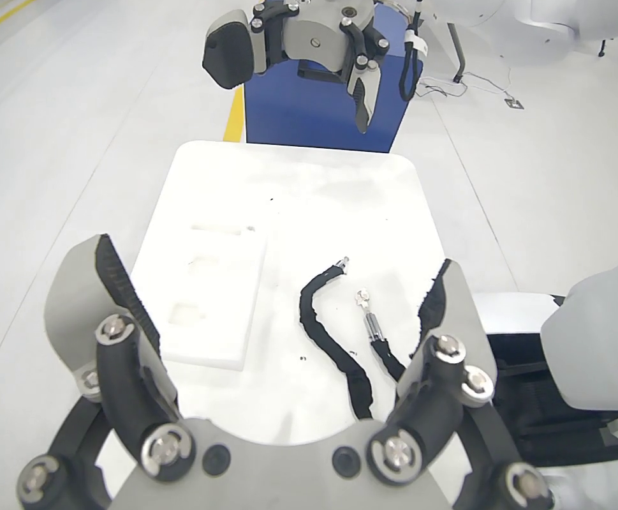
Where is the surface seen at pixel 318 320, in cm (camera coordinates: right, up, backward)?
(1.6, -11.0, -52.3)

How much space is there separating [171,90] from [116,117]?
0.42 metres

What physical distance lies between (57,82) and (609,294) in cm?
285.7

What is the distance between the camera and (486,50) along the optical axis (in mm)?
2923

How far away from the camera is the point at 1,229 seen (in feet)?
3.92

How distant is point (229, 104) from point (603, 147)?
266.7 cm

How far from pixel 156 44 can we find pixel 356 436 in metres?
3.06

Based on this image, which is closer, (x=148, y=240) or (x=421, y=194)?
(x=148, y=240)

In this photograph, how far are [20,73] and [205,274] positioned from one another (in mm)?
2700

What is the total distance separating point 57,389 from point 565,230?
2396 millimetres

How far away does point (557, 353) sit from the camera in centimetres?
49.8

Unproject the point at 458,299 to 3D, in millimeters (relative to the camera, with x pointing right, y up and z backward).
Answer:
(49, -15, -104)

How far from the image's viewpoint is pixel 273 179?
702 mm

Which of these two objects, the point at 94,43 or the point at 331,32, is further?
the point at 94,43

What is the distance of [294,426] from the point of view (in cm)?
42.7

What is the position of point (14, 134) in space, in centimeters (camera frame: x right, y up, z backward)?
(-169.8, 69.8, -153.1)

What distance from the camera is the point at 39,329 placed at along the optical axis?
1.00 metres

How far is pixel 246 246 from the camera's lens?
54.8 centimetres

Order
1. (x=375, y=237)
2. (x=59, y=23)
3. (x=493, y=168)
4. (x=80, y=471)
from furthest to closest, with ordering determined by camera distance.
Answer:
(x=59, y=23)
(x=493, y=168)
(x=375, y=237)
(x=80, y=471)

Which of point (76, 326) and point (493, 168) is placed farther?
point (493, 168)

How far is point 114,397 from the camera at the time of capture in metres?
0.07

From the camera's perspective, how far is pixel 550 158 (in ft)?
6.67

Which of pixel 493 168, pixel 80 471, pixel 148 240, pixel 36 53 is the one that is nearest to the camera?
pixel 80 471
